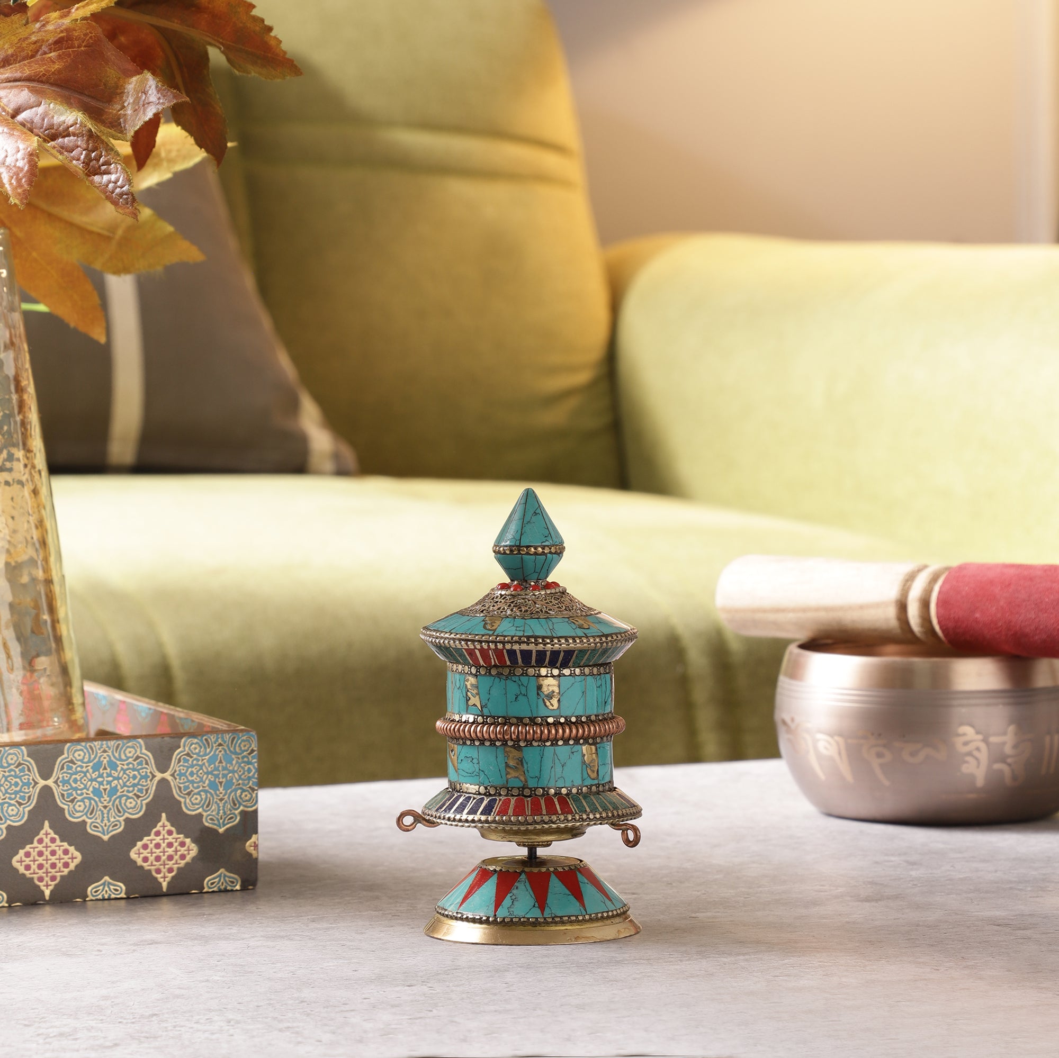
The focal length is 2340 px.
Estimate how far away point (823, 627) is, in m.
0.865
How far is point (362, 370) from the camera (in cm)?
188.3
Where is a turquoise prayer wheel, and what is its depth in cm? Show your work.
Location: (530, 749)
Edges: (527, 489), (530, 943)
Apparent size = sqrt((530 - 527)^2 + (943 - 489)^2) = 454 px
Actual size ≈ 13.5 cm
Depth = focal length * actual size / apparent size = 2340 * 13.5 / 454 = 69.6 cm
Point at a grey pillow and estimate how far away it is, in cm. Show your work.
Location: (181, 365)
Edges: (92, 279), (349, 473)
Apparent size = sqrt((349 - 92)^2 + (473 - 279)^2) = 322 px
Actual size ≈ 22.3 cm
Depth = focal length * actual size / apparent size = 2340 * 22.3 / 322 = 162.1 cm
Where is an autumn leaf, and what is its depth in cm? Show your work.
Location: (93, 235)
Edges: (21, 286), (201, 156)
Apparent size = sqrt((201 - 21)^2 + (286 - 156)^2) = 222 px
Actual size ≈ 7.9 cm
Depth = focal length * actual size / apparent size = 2340 * 7.9 / 222 = 83.3 cm
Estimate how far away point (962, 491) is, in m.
1.469
